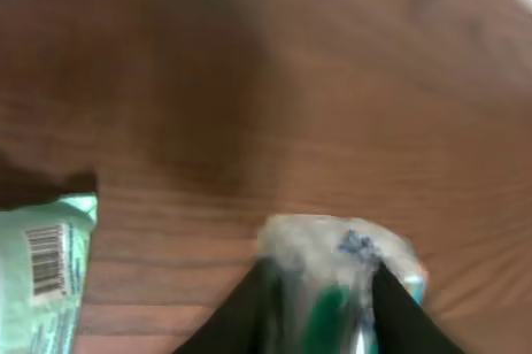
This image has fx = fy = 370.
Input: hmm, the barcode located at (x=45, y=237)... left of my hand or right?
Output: left
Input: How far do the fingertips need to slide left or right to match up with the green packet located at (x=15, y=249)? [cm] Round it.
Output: left by 10
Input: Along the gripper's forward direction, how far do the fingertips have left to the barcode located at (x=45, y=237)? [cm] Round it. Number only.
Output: 4
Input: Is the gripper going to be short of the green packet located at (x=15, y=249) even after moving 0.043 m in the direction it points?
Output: No.
